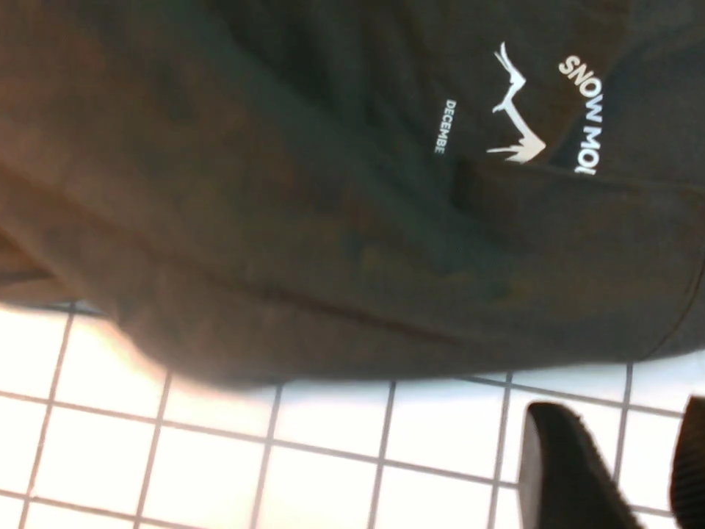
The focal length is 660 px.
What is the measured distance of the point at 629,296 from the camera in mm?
283

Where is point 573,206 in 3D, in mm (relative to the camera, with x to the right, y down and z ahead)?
(98, -25, 291)

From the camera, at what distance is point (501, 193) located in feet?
0.96

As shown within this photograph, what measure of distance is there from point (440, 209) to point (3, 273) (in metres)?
0.20

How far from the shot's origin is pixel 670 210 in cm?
28.7

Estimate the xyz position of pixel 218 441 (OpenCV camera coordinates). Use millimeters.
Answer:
(-57, 75, 286)

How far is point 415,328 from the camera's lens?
0.29m

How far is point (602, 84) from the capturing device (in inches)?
11.77

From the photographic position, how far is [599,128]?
0.970ft

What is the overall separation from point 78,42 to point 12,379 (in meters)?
0.16

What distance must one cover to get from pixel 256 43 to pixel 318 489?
204 millimetres

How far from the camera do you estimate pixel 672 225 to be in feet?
0.94

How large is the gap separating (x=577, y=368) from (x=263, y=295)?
13.9cm

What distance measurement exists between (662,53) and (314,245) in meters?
0.18

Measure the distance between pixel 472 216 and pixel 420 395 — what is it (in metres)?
0.08

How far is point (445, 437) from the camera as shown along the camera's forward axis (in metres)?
0.28

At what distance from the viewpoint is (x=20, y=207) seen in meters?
0.31

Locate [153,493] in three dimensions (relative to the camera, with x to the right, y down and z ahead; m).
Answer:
(-0.084, 0.097, 0.284)

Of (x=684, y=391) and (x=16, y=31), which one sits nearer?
(x=684, y=391)
